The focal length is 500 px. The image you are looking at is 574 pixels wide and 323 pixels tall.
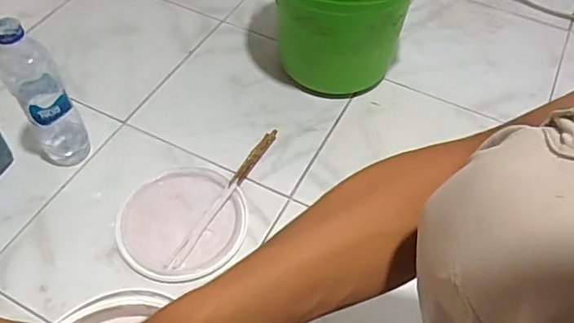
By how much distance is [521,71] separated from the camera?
3.044 ft

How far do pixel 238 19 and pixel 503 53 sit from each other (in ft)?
1.689

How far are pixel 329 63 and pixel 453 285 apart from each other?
62.7cm

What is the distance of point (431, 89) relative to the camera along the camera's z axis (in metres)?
0.891

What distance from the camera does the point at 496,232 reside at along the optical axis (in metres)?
0.201

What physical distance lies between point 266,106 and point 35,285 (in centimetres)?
43.7

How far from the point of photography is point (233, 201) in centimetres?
72.4

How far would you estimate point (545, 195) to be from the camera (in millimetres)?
198

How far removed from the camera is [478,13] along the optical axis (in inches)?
40.91

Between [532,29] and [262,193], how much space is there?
66.3cm

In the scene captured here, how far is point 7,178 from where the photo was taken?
75.6cm

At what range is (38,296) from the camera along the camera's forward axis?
0.635 m

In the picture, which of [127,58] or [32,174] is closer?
[32,174]

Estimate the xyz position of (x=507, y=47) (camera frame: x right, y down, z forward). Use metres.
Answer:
(0.426, -0.220, 0.973)

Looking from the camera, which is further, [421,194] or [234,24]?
[234,24]

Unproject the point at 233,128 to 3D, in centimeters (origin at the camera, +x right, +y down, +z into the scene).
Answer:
(-8.8, -5.4, 82.9)

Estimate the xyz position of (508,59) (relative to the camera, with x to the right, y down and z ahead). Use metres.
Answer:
(0.416, -0.191, 0.947)

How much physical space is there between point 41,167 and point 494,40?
2.767 ft

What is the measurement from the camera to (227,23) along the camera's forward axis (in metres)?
0.988

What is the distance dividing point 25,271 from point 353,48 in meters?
0.560

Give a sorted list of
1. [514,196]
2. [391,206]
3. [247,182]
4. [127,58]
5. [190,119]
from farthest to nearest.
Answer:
[127,58]
[190,119]
[247,182]
[391,206]
[514,196]

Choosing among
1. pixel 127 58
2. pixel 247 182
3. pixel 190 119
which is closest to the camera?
pixel 247 182

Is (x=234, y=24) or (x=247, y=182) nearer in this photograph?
(x=247, y=182)
